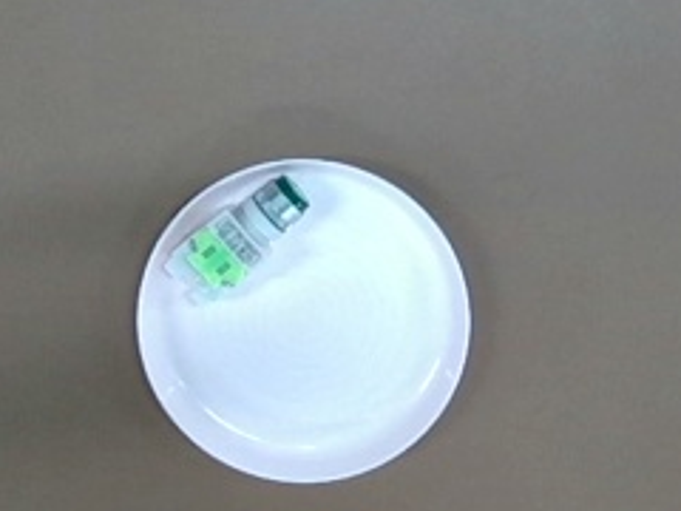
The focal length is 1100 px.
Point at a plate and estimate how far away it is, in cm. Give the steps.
Location: (307, 378)
Endpoints: (137, 320), (469, 320)
Size in pixels = 469 - 137 = 332 px
True size ≈ 18.5 cm
Depth = focal length · true size / size in pixels = 1100 · 18.5 / 332 = 61.3 cm
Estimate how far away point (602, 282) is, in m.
0.625
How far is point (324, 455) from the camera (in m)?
0.629
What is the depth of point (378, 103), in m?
0.610
